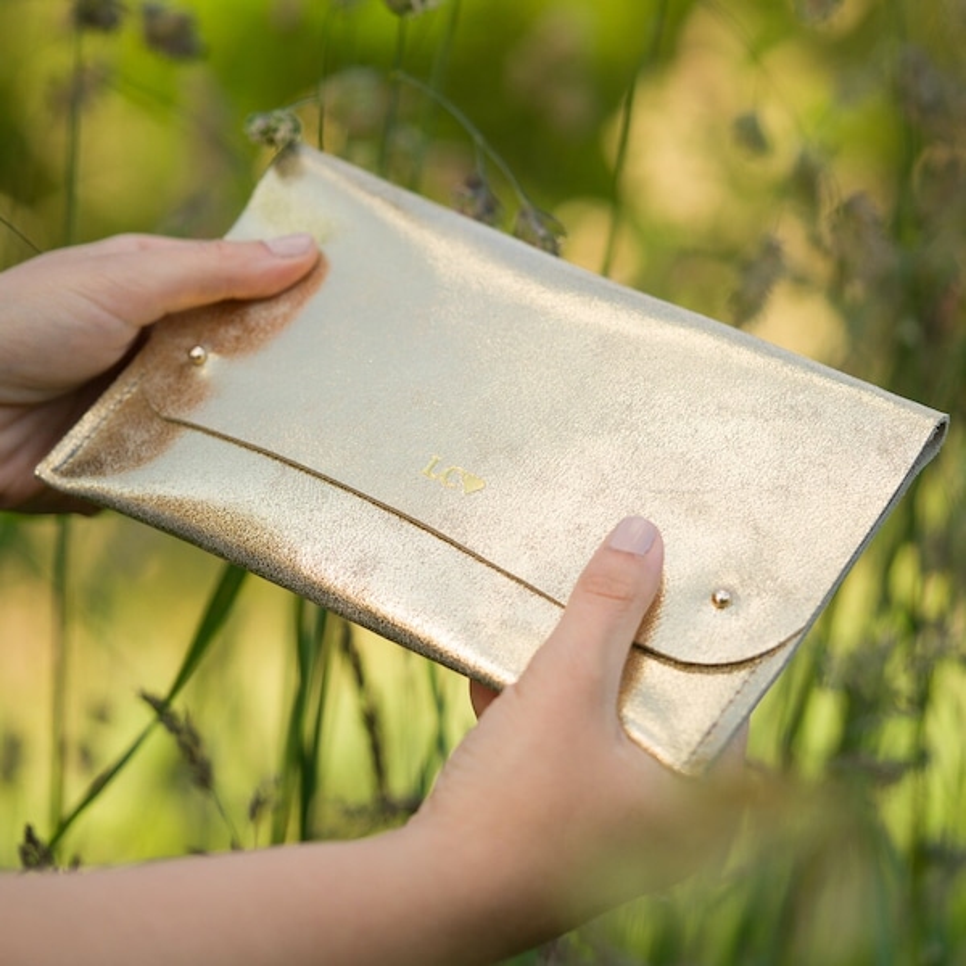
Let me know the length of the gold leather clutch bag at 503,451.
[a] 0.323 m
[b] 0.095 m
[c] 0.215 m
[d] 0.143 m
[c] 0.215 m
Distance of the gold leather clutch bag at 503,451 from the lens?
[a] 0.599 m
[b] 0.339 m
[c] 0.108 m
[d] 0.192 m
[a] 0.599 m
